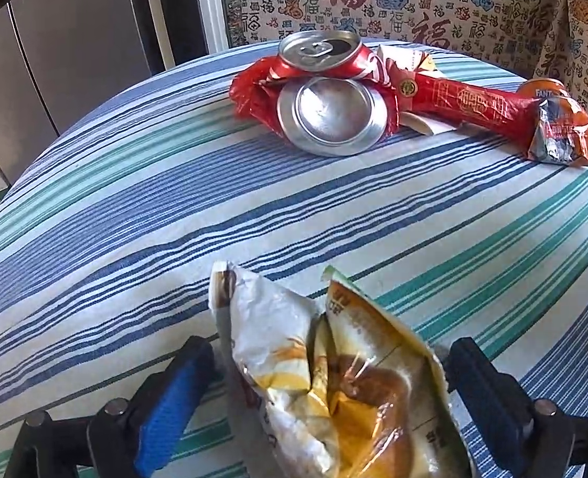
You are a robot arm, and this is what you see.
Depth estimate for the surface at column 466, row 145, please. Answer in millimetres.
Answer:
199
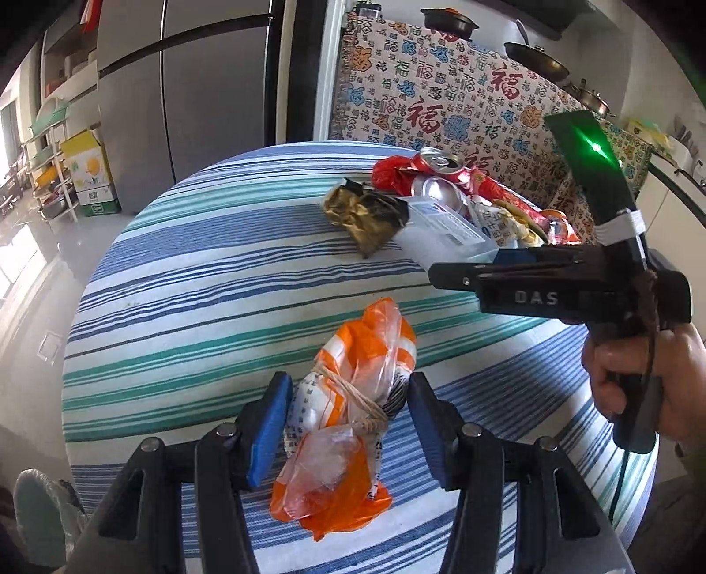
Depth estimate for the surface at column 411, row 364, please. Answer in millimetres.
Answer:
121
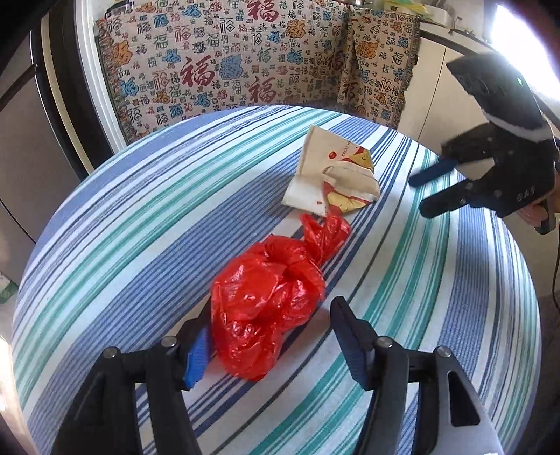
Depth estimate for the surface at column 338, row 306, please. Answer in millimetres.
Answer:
104
